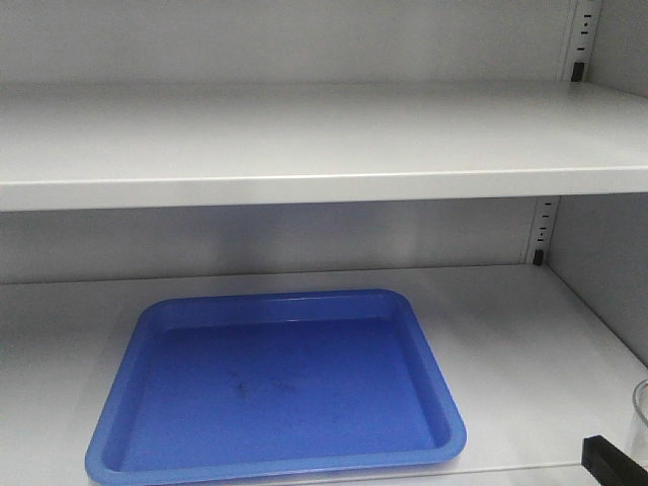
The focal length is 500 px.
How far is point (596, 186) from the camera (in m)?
0.343
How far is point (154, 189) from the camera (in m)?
0.314
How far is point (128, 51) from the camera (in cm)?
61.7
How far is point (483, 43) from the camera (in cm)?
65.4
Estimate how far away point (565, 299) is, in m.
0.698
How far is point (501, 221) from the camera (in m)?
0.762
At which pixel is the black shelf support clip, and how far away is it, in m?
(579, 68), 0.661 m
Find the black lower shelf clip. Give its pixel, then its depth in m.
(539, 253), 0.783 m
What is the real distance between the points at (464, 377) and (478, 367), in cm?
2.8
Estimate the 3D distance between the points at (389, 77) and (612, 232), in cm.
34.5
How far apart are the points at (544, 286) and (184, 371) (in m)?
0.517
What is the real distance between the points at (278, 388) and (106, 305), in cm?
29.8
